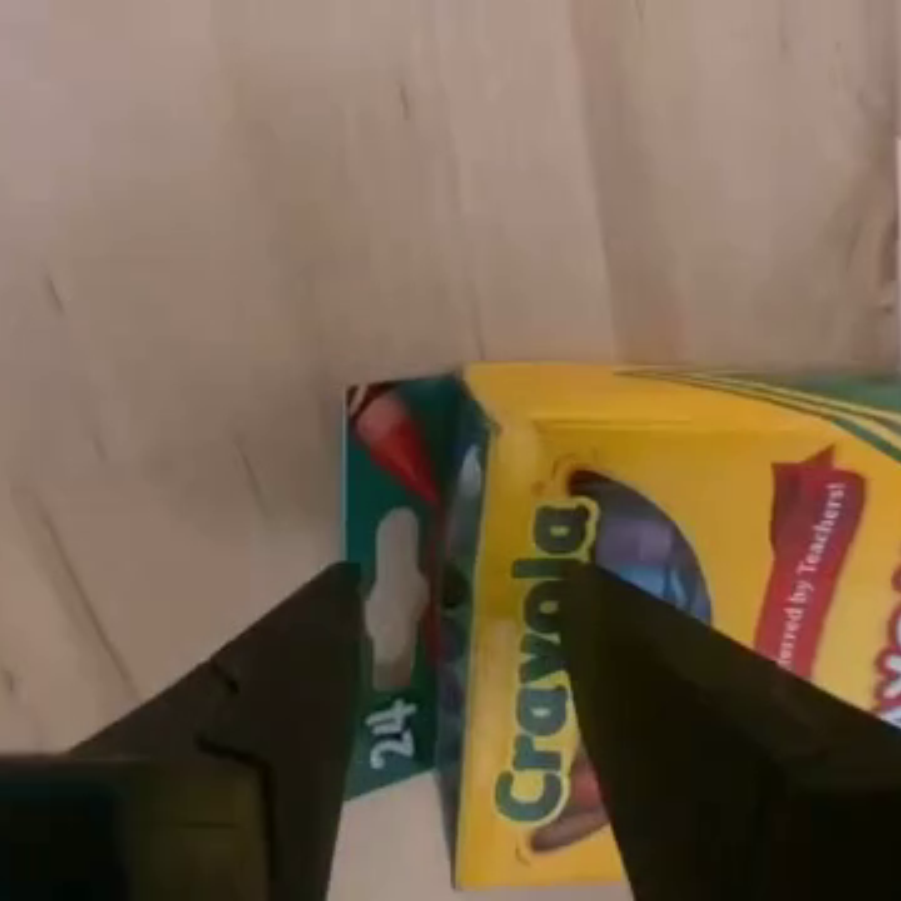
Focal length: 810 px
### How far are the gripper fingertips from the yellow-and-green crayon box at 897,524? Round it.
0.05m

